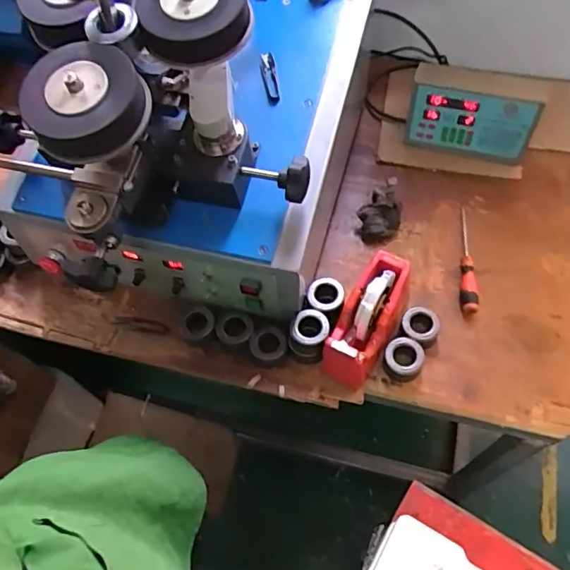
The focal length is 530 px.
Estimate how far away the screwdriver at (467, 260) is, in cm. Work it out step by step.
Edges: (464, 207), (463, 313)
Actual size across the view ≈ 18.8 cm
Size in the image = √((464 − 463)² + (313 − 207)²) = 106 px
Depth = focal length × actual size / size in the image = 530 × 18.8 / 106 = 94.0 cm
